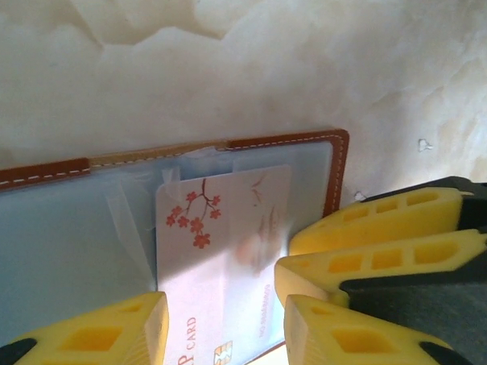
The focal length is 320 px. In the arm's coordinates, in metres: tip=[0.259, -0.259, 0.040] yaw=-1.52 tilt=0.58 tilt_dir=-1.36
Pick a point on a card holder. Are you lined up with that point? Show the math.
Card holder: at (63, 240)
Where the gripper would land: (196, 276)
Error right in the image ≈ -0.038 m
Error up in the image ≈ 0.023 m
Image right, in the arm's axes = (cos(yaw), sin(yaw)) = (cos(-1.52), sin(-1.52)) = (0.051, -0.999)
Image up, in the arm's axes = (-sin(yaw), cos(yaw)) = (0.999, 0.051)
Move = error right * image right + error up * image up = -0.038 * (0.051, -0.999) + 0.023 * (0.999, 0.051) = (0.021, 0.039) m
Target = tip + move = (0.259, -0.259) + (0.021, 0.039) = (0.280, -0.220) m
Length of the move = sqrt(0.021^2 + 0.039^2) = 0.044 m
Lined up (within 0.02 m)? 0.044 >= 0.02, so no
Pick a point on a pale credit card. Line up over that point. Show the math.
Pale credit card: at (221, 230)
Where the gripper would land: (196, 276)
Error right in the image ≈ 0.010 m
Error up in the image ≈ 0.015 m
Image right, in the arm's axes = (cos(yaw), sin(yaw)) = (cos(-1.52), sin(-1.52)) = (0.051, -0.999)
Image up, in the arm's axes = (-sin(yaw), cos(yaw)) = (0.999, 0.051)
Move = error right * image right + error up * image up = 0.010 * (0.051, -0.999) + 0.015 * (0.999, 0.051) = (0.015, -0.009) m
Target = tip + move = (0.259, -0.259) + (0.015, -0.009) = (0.274, -0.268) m
Length of the move = sqrt(0.015^2 + (-0.009)^2) = 0.017 m
Lined up already (within 0.02 m)? 0.017 < 0.02, so yes
